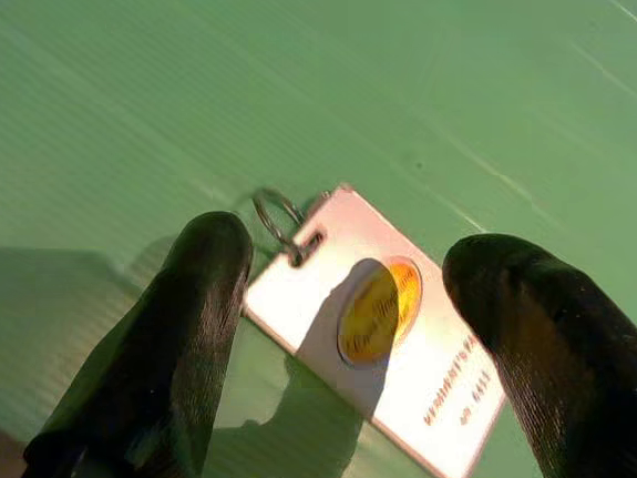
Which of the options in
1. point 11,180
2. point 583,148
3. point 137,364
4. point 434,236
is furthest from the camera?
point 583,148

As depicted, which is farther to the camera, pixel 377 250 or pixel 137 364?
pixel 377 250

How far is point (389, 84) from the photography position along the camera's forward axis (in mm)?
163

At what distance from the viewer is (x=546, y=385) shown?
72mm

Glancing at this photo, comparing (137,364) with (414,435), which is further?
(414,435)

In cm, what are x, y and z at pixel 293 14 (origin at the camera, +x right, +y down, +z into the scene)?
(-0.9, -8.1, 15.9)

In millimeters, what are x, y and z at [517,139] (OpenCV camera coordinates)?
(79, -40, 176)

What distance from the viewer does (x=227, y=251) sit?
8.8 centimetres

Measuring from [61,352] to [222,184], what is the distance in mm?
59

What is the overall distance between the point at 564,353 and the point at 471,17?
168mm

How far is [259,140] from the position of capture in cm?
13.9

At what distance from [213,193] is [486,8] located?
5.95 inches

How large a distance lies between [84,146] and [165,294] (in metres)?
0.074

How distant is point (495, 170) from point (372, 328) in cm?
8.4

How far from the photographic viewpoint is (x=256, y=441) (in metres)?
0.112

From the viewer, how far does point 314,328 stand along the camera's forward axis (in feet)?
0.389

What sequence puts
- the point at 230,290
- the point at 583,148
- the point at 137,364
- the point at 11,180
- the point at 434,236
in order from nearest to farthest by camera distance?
the point at 137,364 < the point at 230,290 < the point at 11,180 < the point at 434,236 < the point at 583,148

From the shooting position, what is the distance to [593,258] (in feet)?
0.555

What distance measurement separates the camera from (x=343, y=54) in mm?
160

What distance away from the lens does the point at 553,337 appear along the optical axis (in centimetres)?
6.9

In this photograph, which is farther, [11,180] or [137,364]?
[11,180]

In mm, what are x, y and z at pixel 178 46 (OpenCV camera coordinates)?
(-45, -62, 141)
